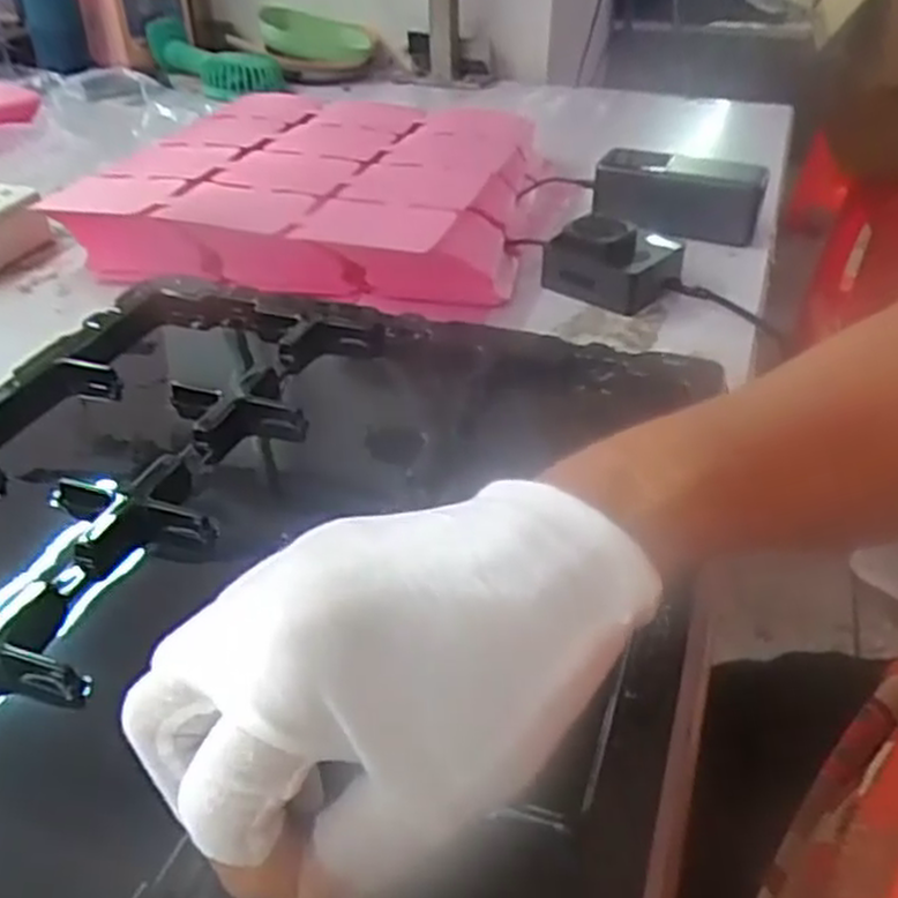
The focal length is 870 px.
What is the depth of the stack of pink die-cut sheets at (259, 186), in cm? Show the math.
Edge pixels: (49, 195), (519, 230)
True span ≈ 38.8 cm
Span in pixels = √((519 − 49)² + (230 − 195)²) = 471 px
Distance = focal length × true span / span in pixels = 870 × 38.8 / 471 = 71.7 cm
